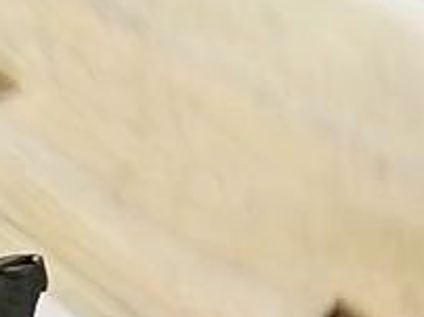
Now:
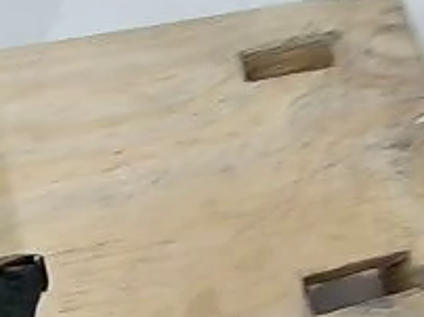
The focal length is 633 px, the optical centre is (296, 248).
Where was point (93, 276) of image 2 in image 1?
[392, 316]
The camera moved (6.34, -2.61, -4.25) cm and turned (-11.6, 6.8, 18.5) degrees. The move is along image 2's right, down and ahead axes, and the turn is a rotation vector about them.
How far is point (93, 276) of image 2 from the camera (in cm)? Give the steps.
Same point in image 1: (392, 316)
Lens distortion: small
Corrected for the turn = (392, 316) rotated by (11.6, -6.8, -18.5) degrees = (313, 168)
Parallax in x = 313 − 93 = 220 px
Pixels from centre = 313 − 296 = 17 px
Depth = (focal length × move right − pixels from centre × move ahead) / parallax = (633 × 6.34 − 17 × (-4.25)) / 220 = (4013.22 − (-72.25)) / 220 = 4085.47 / 220 = 18.6 cm
